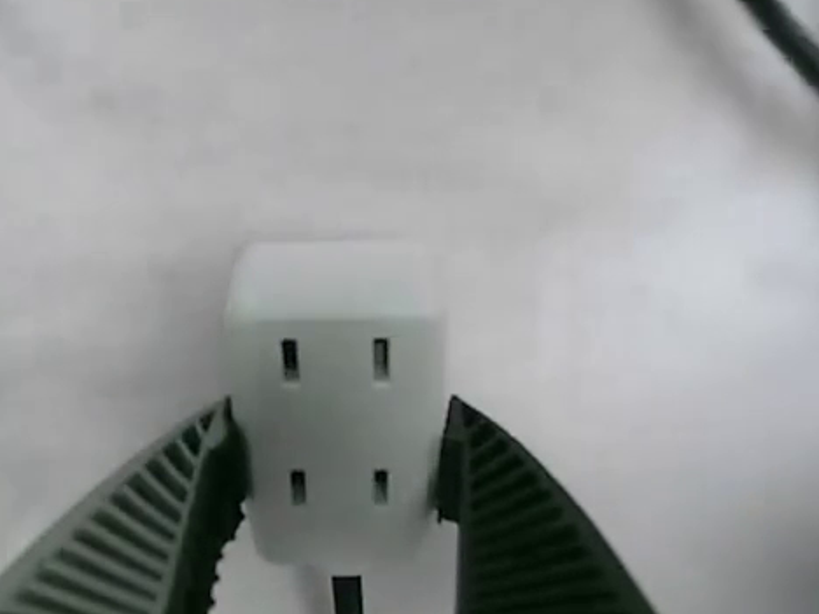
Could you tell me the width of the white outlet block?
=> 2.8 centimeters
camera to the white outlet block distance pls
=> Depth: 9.9 centimeters.
